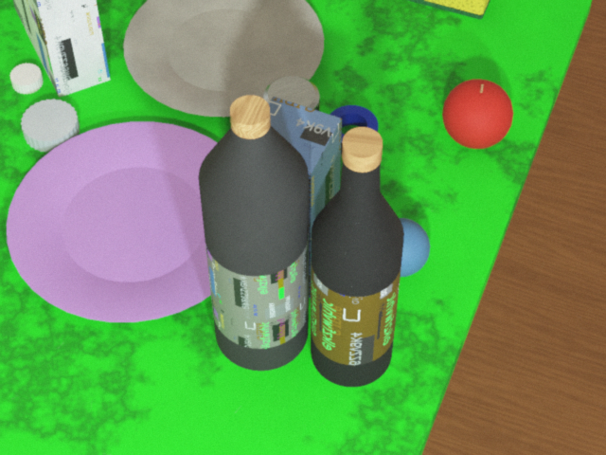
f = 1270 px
depth order the bottle seen at column 257, row 240 vs the plate seen at column 115, row 223 - farther: The plate
the point at column 329, row 449 depth estimate: 113 centimetres
nearer of the cap seen at column 26, row 78 and the point at column 19, row 431: The point at column 19, row 431
the point at column 311, row 202 depth: 111 centimetres
the point at column 33, row 9 camera depth: 131 centimetres
the point at column 320, row 341 range from camera: 113 centimetres
